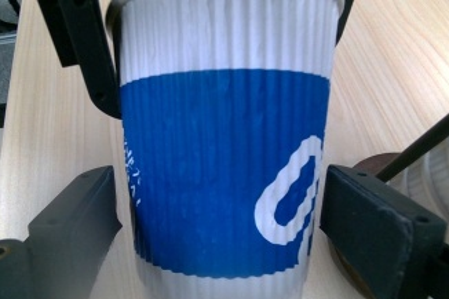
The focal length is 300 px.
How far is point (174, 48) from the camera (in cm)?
7.0
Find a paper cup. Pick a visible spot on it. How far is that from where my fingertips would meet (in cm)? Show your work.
Where the fingertips would meet: at (216, 182), depth ~ 11.2 cm
Paper cup: at (226, 61), depth ~ 6.8 cm
Ahead = object depth - fingertip depth = 6.8 - 11.2 = -4.4 cm
Right of the fingertips ~ -0.1 cm
Down from the fingertips ~ -3.0 cm
Distance = sqrt(ahead**2 + right**2 + down**2) = sqrt((-4.4)**2 + (-0.1)**2 + (-3.0)**2) = 5.3 cm
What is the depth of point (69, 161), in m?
0.214
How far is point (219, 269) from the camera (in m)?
0.078
